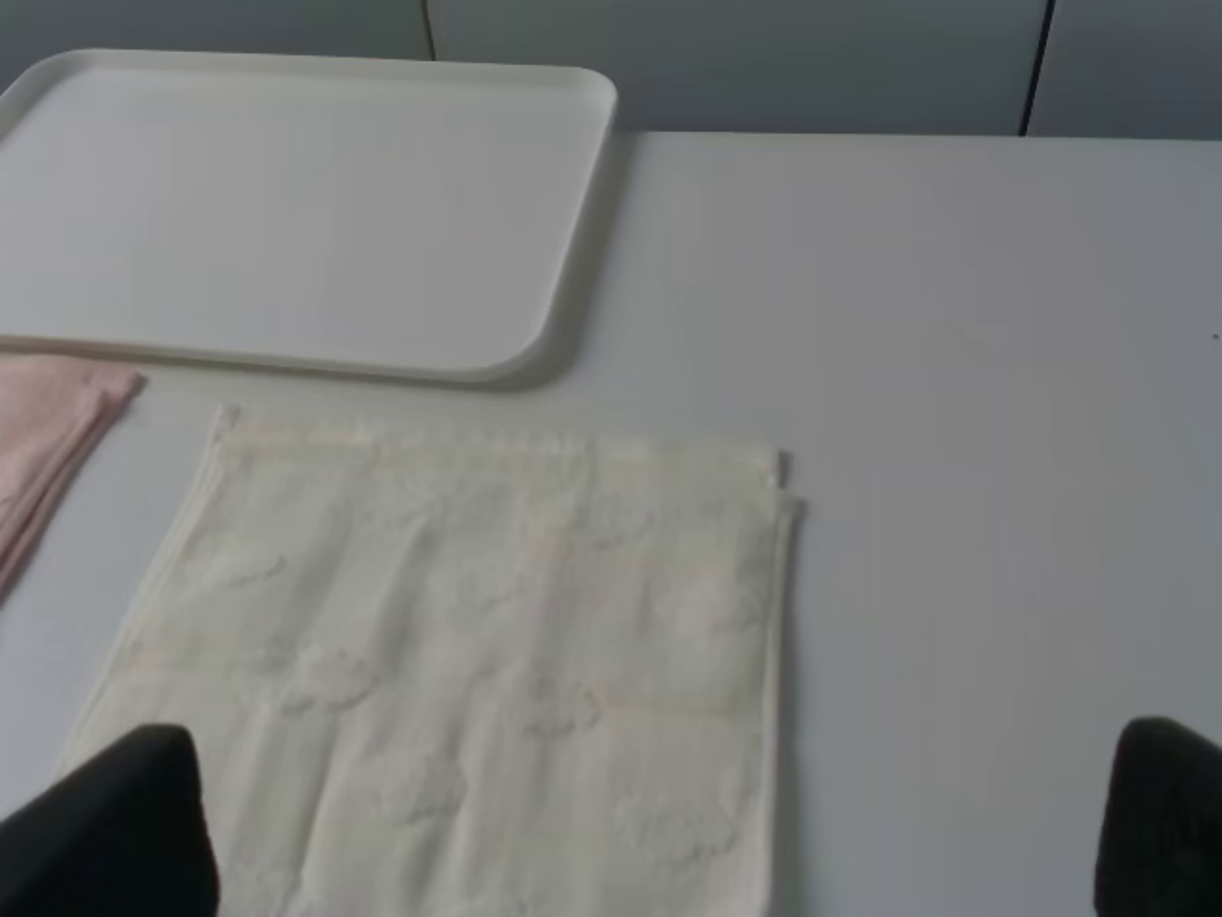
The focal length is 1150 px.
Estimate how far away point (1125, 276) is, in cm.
51.3
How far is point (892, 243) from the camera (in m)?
0.540
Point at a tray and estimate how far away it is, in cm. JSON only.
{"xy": [289, 203], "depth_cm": 60.1}
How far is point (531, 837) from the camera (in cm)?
36.1
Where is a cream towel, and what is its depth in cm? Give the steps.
Position in the image: (478, 660)
Edge pixels: (110, 654), (779, 694)
Size in pixels = √((779 - 110)² + (694 - 654)²) = 670 px
True size ≈ 24.3 cm
Depth = focal length · true size / size in pixels = 1150 · 24.3 / 670 = 41.7 cm
